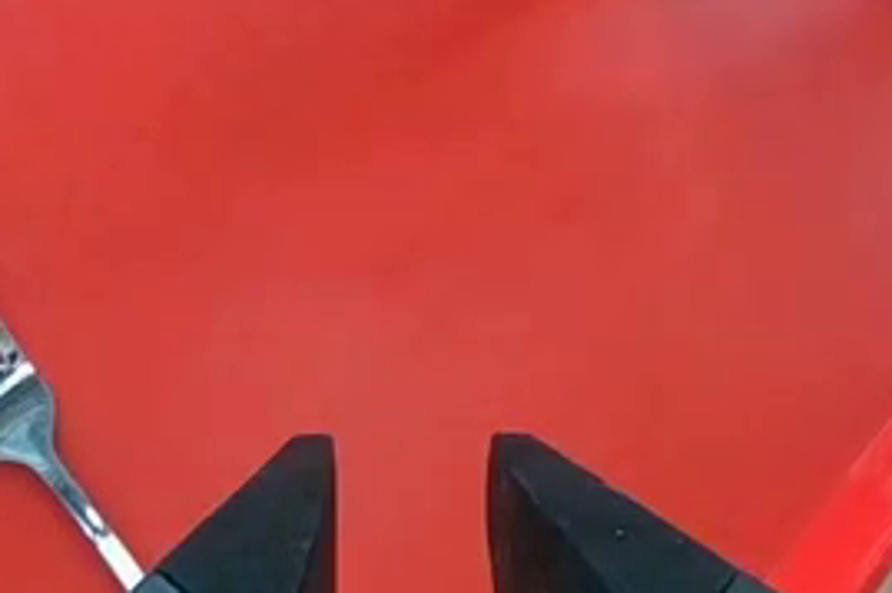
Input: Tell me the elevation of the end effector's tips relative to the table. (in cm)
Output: 20.0
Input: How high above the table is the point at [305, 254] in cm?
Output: 0.0
